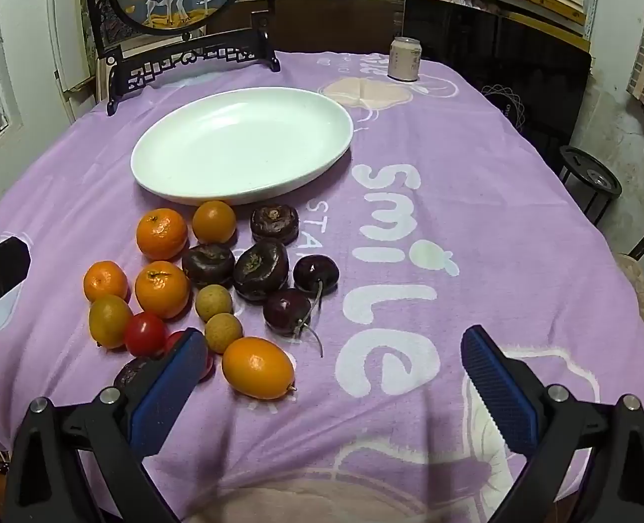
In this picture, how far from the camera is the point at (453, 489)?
4.7 inches
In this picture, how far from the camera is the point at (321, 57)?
24.6 inches
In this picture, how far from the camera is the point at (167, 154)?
12.7 inches
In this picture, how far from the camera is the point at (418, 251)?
9.4 inches
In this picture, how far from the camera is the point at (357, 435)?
5.8 inches
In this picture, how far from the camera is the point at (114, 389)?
2.6 inches
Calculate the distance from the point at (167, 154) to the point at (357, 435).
13.8 inches
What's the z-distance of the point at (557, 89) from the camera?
36.9 inches
